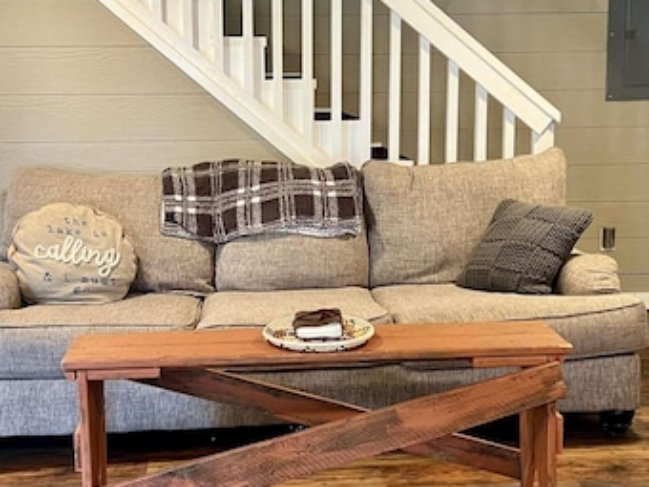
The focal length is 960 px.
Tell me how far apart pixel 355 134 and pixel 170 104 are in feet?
2.58

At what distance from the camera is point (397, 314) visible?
3281mm

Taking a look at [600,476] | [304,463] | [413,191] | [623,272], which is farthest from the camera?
[623,272]

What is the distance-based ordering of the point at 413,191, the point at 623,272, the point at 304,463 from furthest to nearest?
the point at 623,272, the point at 413,191, the point at 304,463

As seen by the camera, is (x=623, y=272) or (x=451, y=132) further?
(x=623, y=272)

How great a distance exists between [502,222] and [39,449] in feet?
6.08

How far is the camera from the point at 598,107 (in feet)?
15.9

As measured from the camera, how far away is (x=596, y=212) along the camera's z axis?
4.97 meters

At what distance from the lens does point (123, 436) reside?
336 cm

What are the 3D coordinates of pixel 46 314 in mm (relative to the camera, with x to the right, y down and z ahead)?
(-928, 235, 3194)

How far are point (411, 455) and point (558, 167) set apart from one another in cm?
141

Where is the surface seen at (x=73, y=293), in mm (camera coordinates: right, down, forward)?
(-894, 176, 3402)

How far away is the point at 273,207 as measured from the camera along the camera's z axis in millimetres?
3675

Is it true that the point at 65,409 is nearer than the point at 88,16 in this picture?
Yes

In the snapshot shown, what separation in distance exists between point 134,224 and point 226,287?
44 cm

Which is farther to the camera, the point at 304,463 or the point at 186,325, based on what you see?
the point at 186,325

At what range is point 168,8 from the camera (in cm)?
391

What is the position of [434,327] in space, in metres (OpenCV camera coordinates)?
(0.32, 0.24, 2.80)

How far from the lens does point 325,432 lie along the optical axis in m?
2.50

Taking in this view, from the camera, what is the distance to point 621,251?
197 inches

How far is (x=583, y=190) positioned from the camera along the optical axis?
4924mm

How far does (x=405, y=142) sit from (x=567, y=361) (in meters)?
1.83

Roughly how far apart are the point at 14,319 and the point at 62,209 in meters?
0.56
